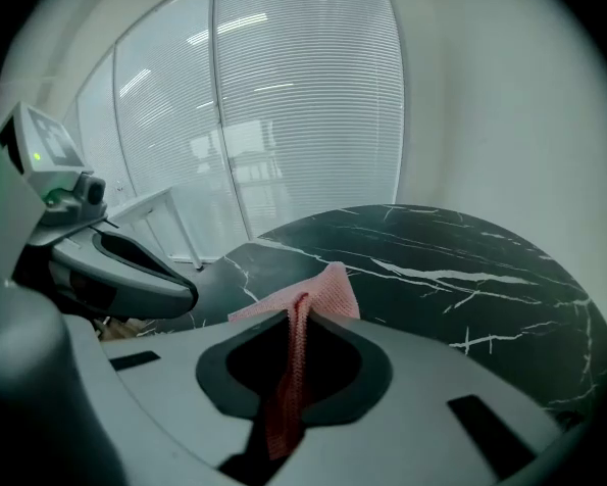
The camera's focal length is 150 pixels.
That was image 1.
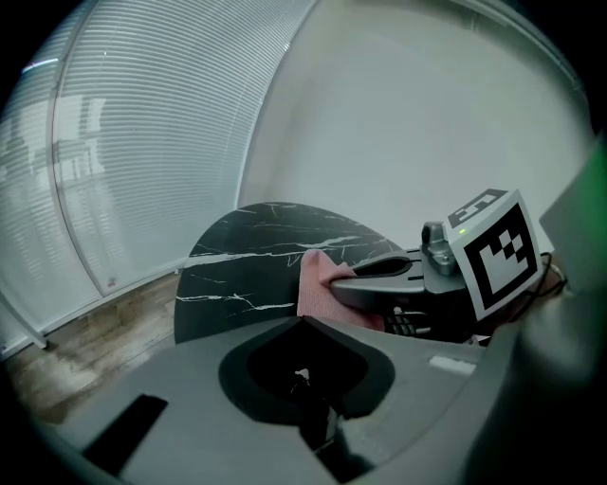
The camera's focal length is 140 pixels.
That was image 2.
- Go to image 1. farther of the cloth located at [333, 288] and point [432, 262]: point [432, 262]
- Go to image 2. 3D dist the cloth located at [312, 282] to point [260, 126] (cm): 108.2
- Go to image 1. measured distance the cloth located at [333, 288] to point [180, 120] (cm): 129.2
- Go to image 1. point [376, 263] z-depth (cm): 19.2
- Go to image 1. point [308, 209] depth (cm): 100.6
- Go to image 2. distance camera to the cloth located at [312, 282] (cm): 17.5
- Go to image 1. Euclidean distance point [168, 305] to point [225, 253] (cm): 131.8
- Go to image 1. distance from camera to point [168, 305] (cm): 8.2
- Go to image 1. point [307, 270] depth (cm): 19.4
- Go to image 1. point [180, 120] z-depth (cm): 67.0
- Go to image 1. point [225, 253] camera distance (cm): 125.8
